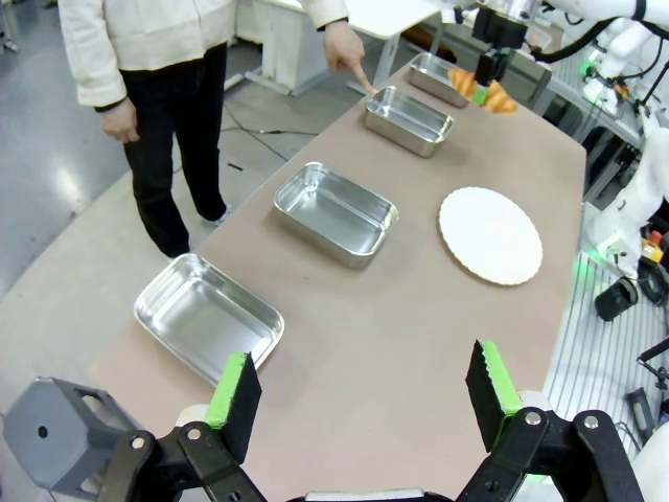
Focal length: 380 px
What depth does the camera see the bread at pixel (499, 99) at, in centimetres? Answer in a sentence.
From the viewpoint of this photo, the bread at pixel (499, 99) is 60.3 centimetres away.
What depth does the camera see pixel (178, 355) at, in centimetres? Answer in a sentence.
From the viewpoint of this photo, pixel (178, 355) is 45.4 centimetres away.
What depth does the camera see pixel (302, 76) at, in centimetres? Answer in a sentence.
From the viewpoint of this photo, pixel (302, 76) is 222.5 centimetres away.
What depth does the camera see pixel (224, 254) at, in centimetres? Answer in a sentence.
From the viewpoint of this photo, pixel (224, 254) is 57.7 centimetres away.
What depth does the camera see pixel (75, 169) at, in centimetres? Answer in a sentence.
From the viewpoint of this photo, pixel (75, 169) is 169.7 centimetres away.
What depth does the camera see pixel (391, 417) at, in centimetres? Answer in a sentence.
From the viewpoint of this photo, pixel (391, 417) is 48.7 centimetres away.
